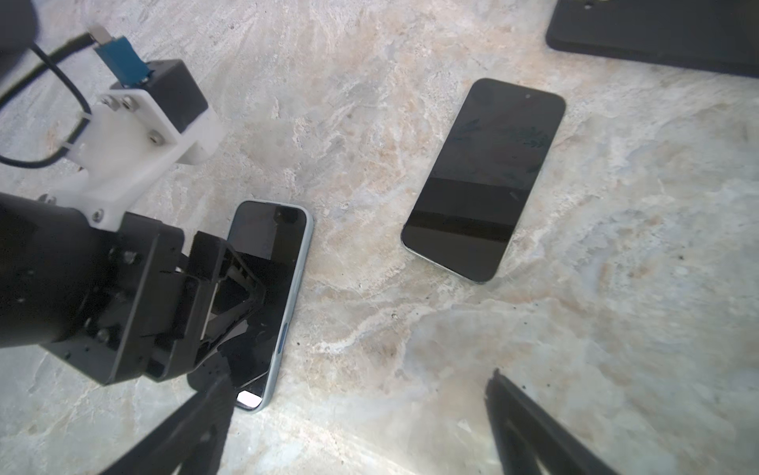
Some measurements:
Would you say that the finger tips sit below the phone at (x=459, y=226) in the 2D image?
Yes.
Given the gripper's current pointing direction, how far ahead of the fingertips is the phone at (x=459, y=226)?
11.2 cm from the fingertips.
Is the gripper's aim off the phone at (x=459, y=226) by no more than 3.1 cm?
No
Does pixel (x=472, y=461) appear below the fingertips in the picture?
Yes.
